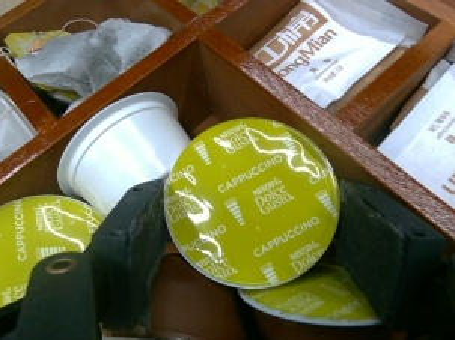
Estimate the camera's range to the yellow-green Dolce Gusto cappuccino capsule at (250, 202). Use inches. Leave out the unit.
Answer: 3.3
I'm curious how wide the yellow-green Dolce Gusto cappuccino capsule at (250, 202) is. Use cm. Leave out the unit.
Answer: 4.5
